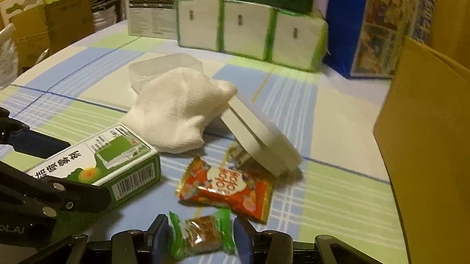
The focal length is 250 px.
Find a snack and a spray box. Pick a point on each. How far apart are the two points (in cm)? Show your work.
Snack: pixel (245, 193), depth ≈ 17.9 cm
Spray box: pixel (114, 159), depth ≈ 17.6 cm
Difference in the image plane ≈ 9.8 cm
Depth difference = 17.9 − 17.6 = 0.3 cm
Total distance = √(difference in the image plane² + depth difference²) = √(9.8² + 0.3²) = 9.8 cm
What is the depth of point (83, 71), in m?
0.364
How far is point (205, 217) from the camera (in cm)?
16.3
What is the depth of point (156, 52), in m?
0.409
